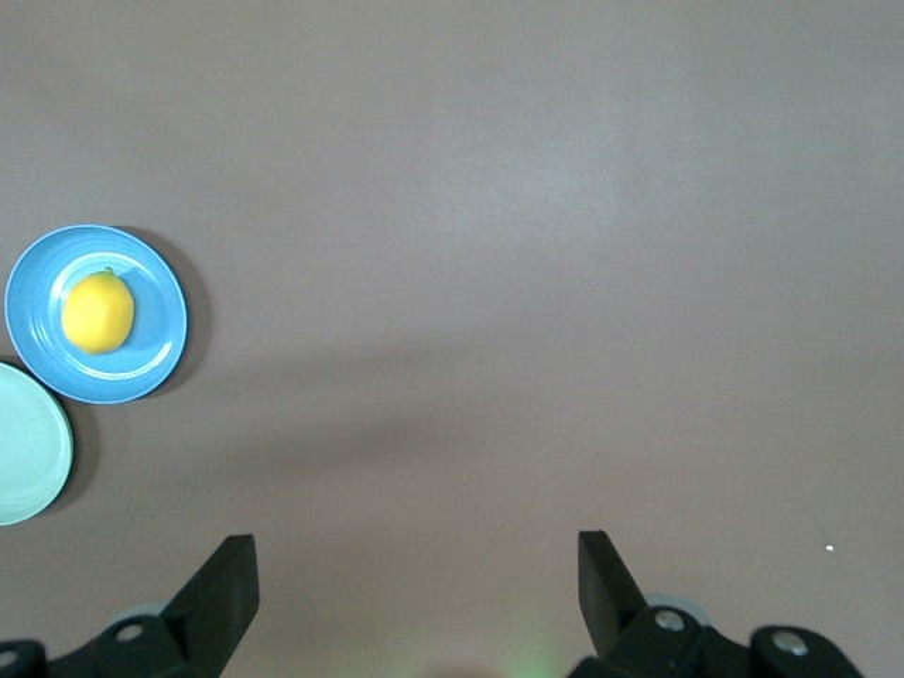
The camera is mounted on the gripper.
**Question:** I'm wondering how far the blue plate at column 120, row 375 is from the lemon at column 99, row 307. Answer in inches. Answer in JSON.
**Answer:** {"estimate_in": 3.9}

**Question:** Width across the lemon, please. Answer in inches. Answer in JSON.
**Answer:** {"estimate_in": 3.1}

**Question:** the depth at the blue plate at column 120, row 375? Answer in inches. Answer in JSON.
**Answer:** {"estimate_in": 24.5}

